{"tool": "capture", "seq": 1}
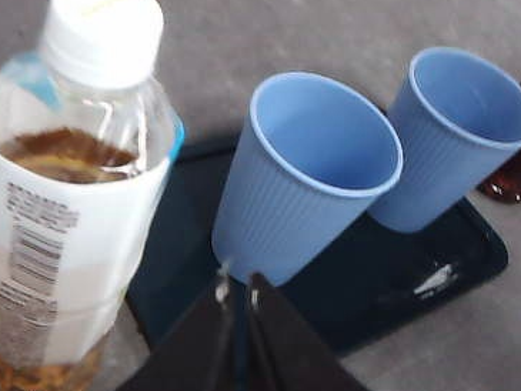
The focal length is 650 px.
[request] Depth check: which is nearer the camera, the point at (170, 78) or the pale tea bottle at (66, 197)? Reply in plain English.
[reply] Closer: the pale tea bottle at (66, 197)
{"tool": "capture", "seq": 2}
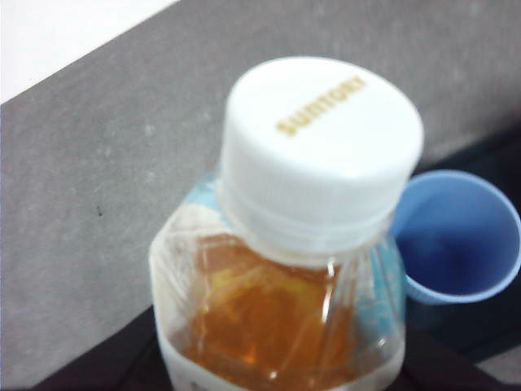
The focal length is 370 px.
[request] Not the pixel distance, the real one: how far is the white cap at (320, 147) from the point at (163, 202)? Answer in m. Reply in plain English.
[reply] Close to 0.196 m.
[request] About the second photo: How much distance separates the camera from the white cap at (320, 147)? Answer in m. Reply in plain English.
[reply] It's about 0.392 m away.
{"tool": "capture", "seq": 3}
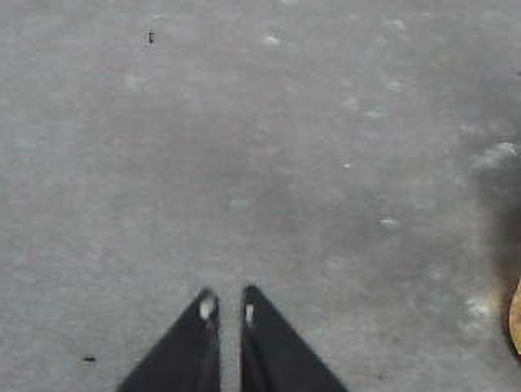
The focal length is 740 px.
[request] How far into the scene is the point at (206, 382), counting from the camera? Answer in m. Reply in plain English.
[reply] I'd estimate 0.100 m.
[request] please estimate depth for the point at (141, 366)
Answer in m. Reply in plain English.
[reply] Close to 0.097 m.
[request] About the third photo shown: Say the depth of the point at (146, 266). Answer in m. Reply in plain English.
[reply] Roughly 0.296 m.
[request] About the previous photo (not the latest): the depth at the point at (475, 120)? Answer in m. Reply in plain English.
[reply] The point at (475, 120) sits about 0.370 m away.
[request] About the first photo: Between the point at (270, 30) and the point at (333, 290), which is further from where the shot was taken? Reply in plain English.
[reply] That's the point at (270, 30).
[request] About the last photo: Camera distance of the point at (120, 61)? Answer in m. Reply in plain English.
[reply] Looks like 0.423 m.
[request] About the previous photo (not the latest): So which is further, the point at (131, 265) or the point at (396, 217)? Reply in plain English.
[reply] The point at (131, 265) is the more distant one.
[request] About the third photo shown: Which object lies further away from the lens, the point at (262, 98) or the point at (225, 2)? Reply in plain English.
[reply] The point at (225, 2) is the farther one.
